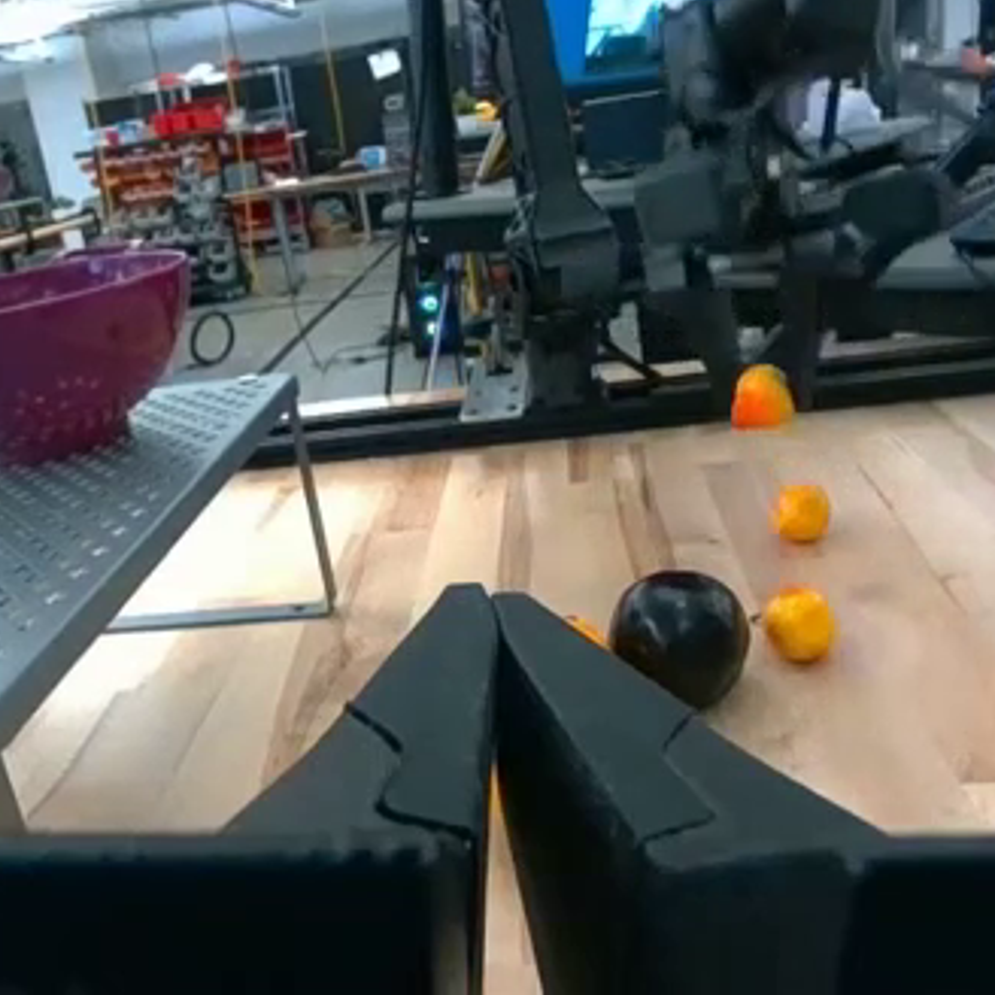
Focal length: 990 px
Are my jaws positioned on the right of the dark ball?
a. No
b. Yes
a
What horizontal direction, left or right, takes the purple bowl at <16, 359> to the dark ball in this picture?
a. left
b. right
b
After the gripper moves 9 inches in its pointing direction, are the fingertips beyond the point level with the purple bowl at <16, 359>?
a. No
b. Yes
a
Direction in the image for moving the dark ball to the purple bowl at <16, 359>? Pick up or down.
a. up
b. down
a
